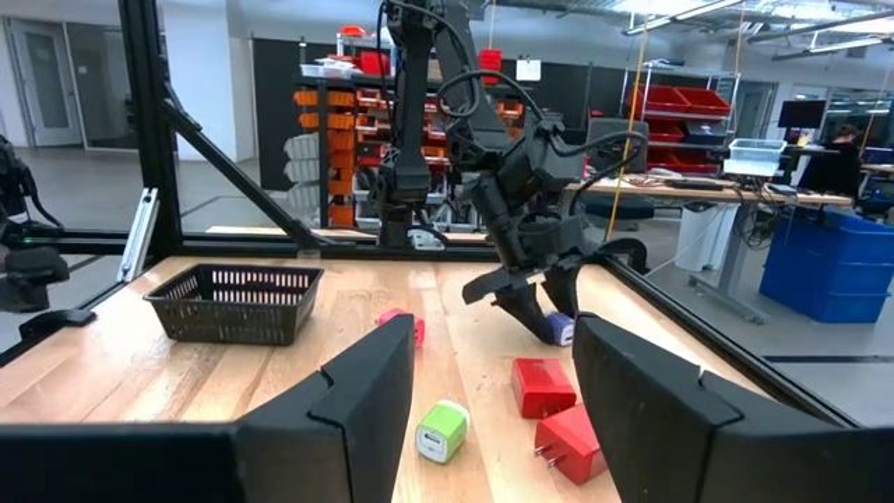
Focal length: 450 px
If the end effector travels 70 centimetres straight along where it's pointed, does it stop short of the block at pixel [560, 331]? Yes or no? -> no
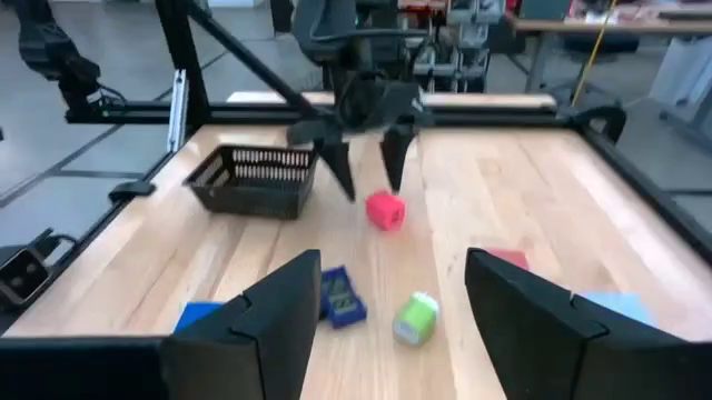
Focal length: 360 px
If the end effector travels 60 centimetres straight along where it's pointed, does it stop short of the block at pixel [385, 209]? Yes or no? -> no
